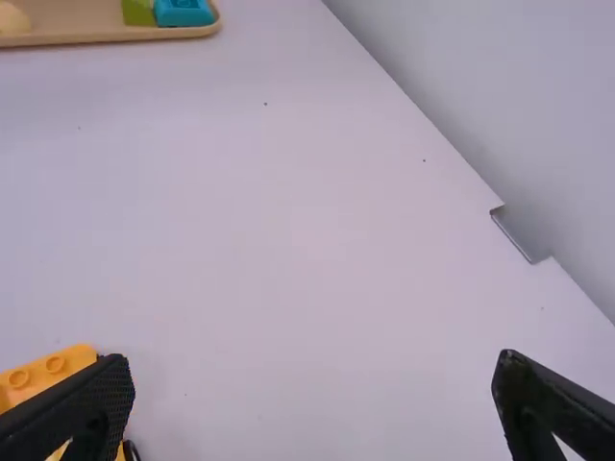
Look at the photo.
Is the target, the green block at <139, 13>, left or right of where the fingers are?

left

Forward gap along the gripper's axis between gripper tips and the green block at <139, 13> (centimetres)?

roughly 39.3 centimetres

